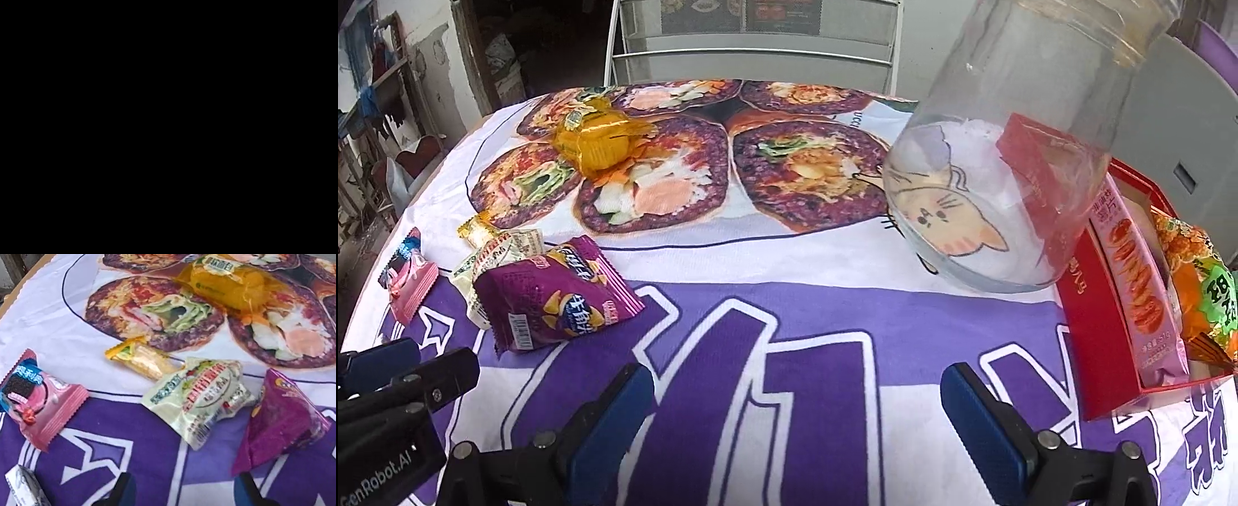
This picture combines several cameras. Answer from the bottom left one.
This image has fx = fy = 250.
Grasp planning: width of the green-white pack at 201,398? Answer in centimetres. ~4.3 cm.
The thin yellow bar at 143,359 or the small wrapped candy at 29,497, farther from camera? The thin yellow bar.
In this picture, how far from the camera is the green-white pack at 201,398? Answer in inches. ~6.1 in.
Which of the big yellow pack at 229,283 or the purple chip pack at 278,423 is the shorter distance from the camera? The purple chip pack.
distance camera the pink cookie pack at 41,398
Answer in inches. ~6.5 in.
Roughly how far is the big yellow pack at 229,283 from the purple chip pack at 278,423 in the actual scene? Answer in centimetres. ~14.1 cm.
